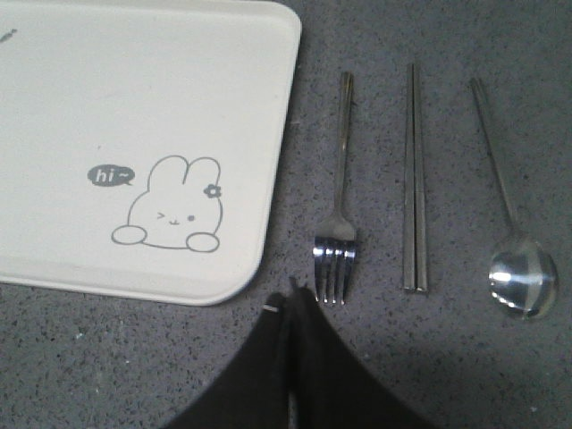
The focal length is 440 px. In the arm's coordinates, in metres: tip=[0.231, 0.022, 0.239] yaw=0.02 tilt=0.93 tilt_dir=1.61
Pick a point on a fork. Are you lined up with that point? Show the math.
Fork: pixel (334, 240)
Where the gripper would land, going straight down: (303, 405)
Offset right in the image ≈ 0.023 m
Offset up in the image ≈ 0.091 m
Image right, in the arm's axes = (cos(yaw), sin(yaw)) = (cos(0.02), sin(0.02)) = (1.000, 0.020)
Image up, in the arm's axes = (-sin(yaw), cos(yaw)) = (-0.020, 1.000)
Move = offset right × image right + offset up × image up = 0.023 × (1.000, 0.020) + 0.091 × (-0.020, 1.000) = (0.021, 0.091) m
Target = tip + move = (0.231, 0.022) + (0.021, 0.091) = (0.252, 0.113) m
Distance to move = √(0.021² + 0.091²) = 0.093 m
Lined up (within 0.02 m)? 0.093 ≥ 0.02, so no
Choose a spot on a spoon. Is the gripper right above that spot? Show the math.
Spoon: pixel (523, 276)
Where the gripper would land, going straight down: (303, 405)
Offset right in the image ≈ 0.128 m
Offset up in the image ≈ 0.065 m
Image right, in the arm's axes = (cos(yaw), sin(yaw)) = (cos(0.02), sin(0.02)) = (1.000, 0.020)
Image up, in the arm's axes = (-sin(yaw), cos(yaw)) = (-0.020, 1.000)
Move = offset right × image right + offset up × image up = 0.128 × (1.000, 0.020) + 0.065 × (-0.020, 1.000) = (0.127, 0.068) m
Target = tip + move = (0.231, 0.022) + (0.127, 0.068) = (0.358, 0.090) m
Distance to move = √(0.127² + 0.068²) = 0.144 m
Lined up (within 0.02 m)? 0.144 ≥ 0.02, so no
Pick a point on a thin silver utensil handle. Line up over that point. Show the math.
Thin silver utensil handle: pixel (346, 80)
Where the gripper would land, going straight down: (303, 405)
Offset right in the image ≈ 0.042 m
Offset up in the image ≈ 0.225 m
Image right, in the arm's axes = (cos(yaw), sin(yaw)) = (cos(0.02), sin(0.02)) = (1.000, 0.020)
Image up, in the arm's axes = (-sin(yaw), cos(yaw)) = (-0.020, 1.000)
Move = offset right × image right + offset up × image up = 0.042 × (1.000, 0.020) + 0.225 × (-0.020, 1.000) = (0.038, 0.226) m
Target = tip + move = (0.231, 0.022) + (0.038, 0.226) = (0.269, 0.248) m
Distance to move = √(0.038² + 0.226²) = 0.229 m
Lined up before the move (within 0.02 m)? 0.229 ≥ 0.02, so no
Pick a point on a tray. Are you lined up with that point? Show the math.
Tray: pixel (144, 107)
Where the gripper would land, going straight down: (303, 405)
Offset right in the image ≈ -0.111 m
Offset up in the image ≈ 0.204 m
Image right, in the arm's axes = (cos(yaw), sin(yaw)) = (cos(0.02), sin(0.02)) = (1.000, 0.020)
Image up, in the arm's axes = (-sin(yaw), cos(yaw)) = (-0.020, 1.000)
Move = offset right × image right + offset up × image up = -0.111 × (1.000, 0.020) + 0.204 × (-0.020, 1.000) = (-0.115, 0.202) m
Target = tip + move = (0.231, 0.022) + (-0.115, 0.202) = (0.116, 0.224) m
Distance to move = √((-0.115)² + 0.202²) = 0.232 m
Lined up (within 0.02 m)? 0.232 ≥ 0.02, so no
